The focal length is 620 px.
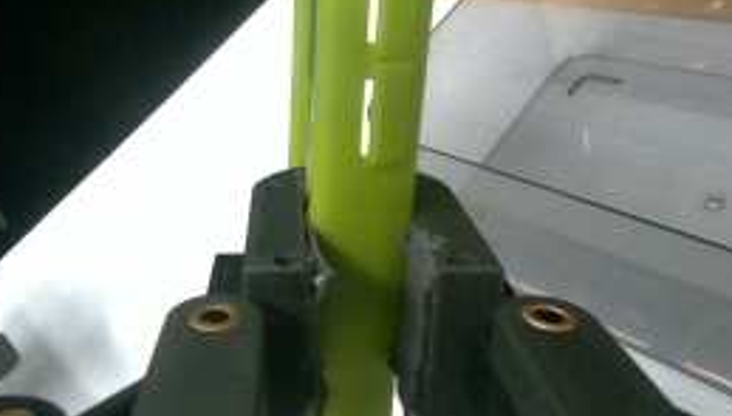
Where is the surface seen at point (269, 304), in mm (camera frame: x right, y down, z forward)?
(-12, 12, 75)

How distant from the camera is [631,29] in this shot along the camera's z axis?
1.232 feet

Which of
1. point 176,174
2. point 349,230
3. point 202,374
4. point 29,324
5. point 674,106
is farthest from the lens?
point 176,174

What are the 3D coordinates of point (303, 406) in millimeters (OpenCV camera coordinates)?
(-8, 25, 79)

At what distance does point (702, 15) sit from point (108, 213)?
404 mm

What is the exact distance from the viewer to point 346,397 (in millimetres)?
94

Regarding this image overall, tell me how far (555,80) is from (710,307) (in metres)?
0.163

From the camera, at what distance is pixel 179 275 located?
0.389 m

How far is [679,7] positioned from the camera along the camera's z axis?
34.4 cm

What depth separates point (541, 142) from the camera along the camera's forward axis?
0.360 meters

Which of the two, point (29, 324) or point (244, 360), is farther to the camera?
point (29, 324)

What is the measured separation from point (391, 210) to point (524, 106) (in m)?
0.314

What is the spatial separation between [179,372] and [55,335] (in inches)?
15.36

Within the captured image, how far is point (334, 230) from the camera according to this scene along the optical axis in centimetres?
8.5

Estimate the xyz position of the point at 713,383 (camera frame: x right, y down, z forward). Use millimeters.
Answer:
(131, 67, 255)

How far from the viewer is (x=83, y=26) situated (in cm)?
88.3

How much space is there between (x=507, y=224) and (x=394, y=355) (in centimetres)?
17.4

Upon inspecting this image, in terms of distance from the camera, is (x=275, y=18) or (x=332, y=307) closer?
(x=332, y=307)

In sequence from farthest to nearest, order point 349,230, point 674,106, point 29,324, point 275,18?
point 275,18, point 29,324, point 674,106, point 349,230

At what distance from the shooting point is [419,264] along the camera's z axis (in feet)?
0.268

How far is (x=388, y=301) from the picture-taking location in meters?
0.090

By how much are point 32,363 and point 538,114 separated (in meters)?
0.356

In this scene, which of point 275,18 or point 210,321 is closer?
point 210,321
